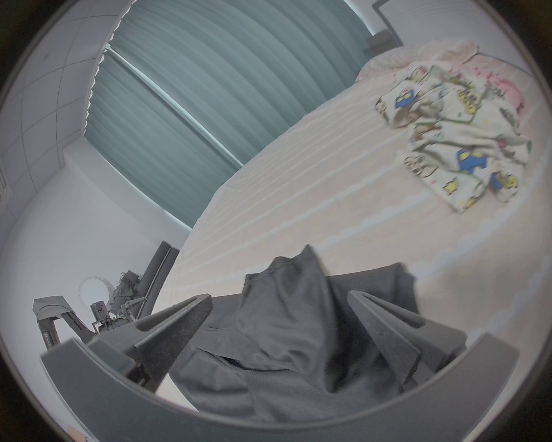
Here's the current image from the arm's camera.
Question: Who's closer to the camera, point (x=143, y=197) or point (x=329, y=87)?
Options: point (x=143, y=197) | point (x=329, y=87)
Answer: point (x=329, y=87)

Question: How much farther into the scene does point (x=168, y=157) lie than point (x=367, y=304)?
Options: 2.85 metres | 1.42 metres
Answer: 1.42 metres

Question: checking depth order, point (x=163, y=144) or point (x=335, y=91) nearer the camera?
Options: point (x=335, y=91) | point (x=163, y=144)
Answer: point (x=335, y=91)

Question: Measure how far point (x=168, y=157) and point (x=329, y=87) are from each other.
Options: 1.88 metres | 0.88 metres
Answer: 1.88 metres

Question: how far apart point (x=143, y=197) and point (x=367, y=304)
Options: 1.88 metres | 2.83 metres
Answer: 2.83 metres

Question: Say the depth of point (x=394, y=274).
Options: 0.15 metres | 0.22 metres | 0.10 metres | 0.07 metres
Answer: 0.10 metres

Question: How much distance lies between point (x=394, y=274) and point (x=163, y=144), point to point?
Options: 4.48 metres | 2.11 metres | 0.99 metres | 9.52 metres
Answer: 2.11 metres

